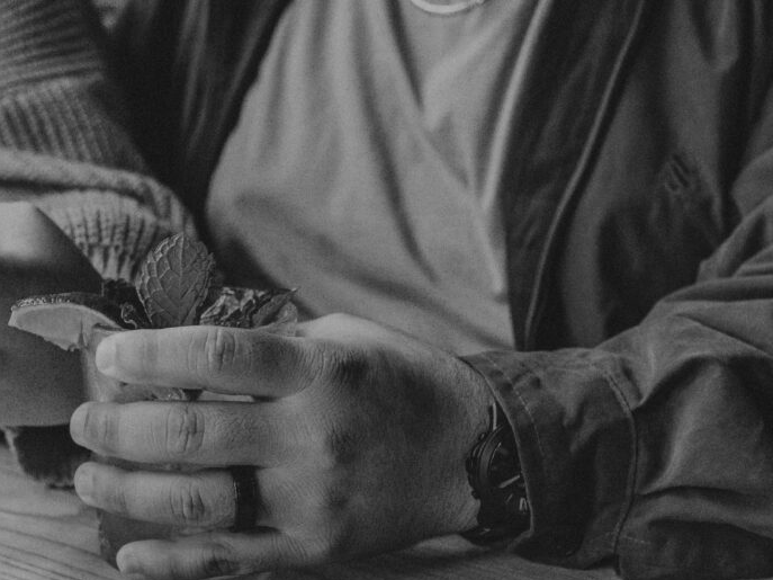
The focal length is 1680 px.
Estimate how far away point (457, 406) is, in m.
0.655
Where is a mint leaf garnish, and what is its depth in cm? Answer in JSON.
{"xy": [177, 282], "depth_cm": 61.3}
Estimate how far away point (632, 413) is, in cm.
66.0
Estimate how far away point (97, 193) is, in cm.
86.9
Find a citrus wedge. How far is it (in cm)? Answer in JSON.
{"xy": [65, 318], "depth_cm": 61.2}
